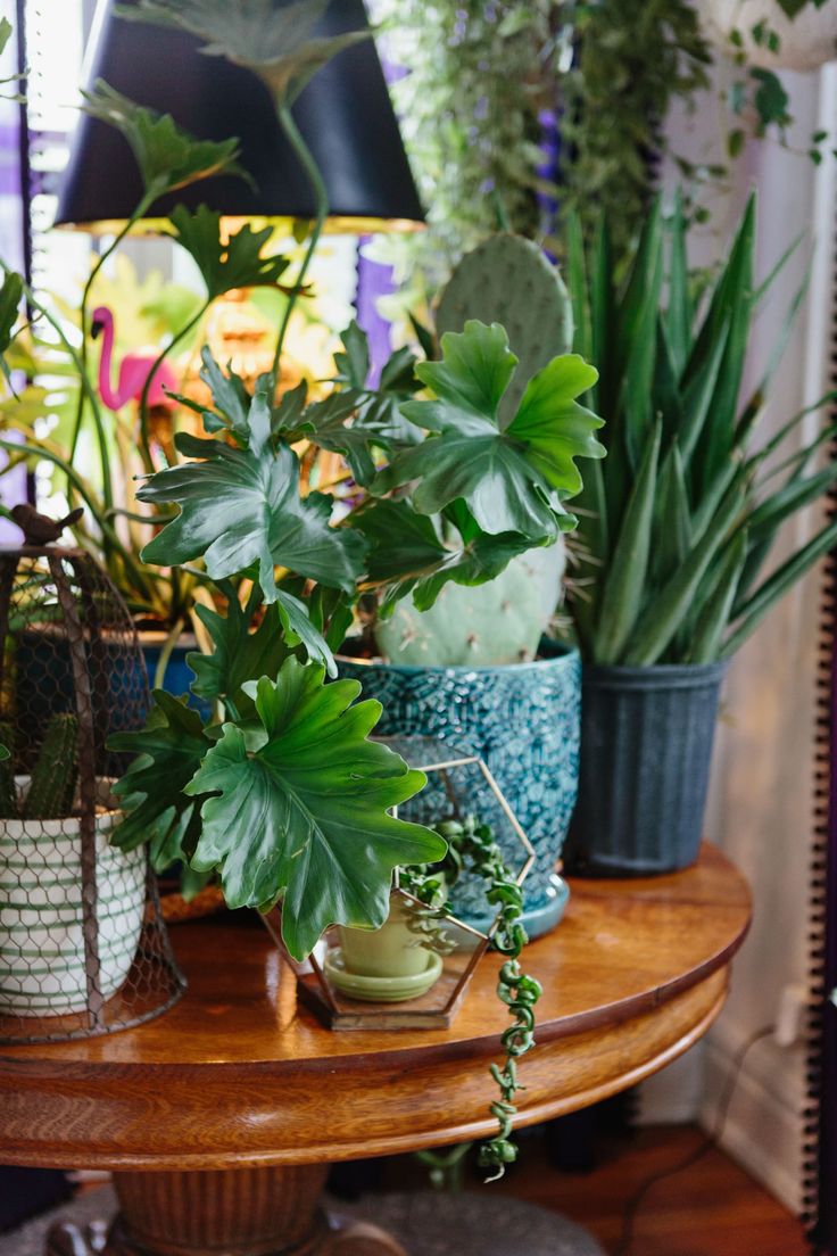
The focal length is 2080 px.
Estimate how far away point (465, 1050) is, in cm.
133.9
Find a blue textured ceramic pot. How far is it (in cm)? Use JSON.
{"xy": [502, 738], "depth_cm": 148.1}
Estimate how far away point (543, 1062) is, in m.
1.379
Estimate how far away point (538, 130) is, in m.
2.325
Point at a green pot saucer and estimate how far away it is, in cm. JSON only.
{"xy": [380, 983], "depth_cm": 138.0}
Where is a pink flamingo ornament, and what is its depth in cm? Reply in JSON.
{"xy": [131, 370], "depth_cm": 183.5}
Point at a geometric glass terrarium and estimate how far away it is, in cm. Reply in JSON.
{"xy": [419, 925], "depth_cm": 136.0}
